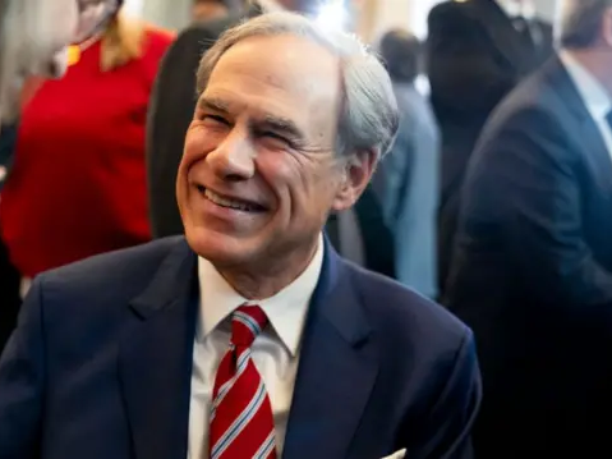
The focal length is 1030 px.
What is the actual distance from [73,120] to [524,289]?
1.05 m

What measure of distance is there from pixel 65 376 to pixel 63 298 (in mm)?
110

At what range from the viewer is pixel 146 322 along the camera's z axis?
4.75 ft

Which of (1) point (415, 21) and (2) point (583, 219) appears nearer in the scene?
(2) point (583, 219)

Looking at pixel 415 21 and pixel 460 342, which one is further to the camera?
pixel 415 21

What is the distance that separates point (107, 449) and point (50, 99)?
1178 mm

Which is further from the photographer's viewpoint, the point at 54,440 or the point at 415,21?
the point at 415,21

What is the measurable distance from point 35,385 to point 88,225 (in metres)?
0.99

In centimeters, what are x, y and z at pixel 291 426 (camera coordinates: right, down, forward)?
(-2, 26, 137)

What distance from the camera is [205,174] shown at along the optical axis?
1396mm

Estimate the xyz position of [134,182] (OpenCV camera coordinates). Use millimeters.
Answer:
(-388, -107, 2342)

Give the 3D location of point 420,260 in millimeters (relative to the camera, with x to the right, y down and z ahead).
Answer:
(385, 103, 3467)

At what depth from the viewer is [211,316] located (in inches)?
57.2

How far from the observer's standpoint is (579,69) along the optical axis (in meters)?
2.03

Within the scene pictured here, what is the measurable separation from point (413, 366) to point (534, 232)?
610mm

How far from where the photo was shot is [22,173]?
2.38 meters

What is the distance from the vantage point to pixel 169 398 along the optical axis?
54.6 inches

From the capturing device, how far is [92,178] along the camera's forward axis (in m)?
2.31

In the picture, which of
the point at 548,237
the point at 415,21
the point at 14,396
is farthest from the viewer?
the point at 415,21

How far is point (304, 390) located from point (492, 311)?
0.78 m

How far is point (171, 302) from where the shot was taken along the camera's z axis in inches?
57.6

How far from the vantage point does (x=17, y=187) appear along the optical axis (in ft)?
7.86

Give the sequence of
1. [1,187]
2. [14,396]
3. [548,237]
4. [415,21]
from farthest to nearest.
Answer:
1. [415,21]
2. [1,187]
3. [548,237]
4. [14,396]
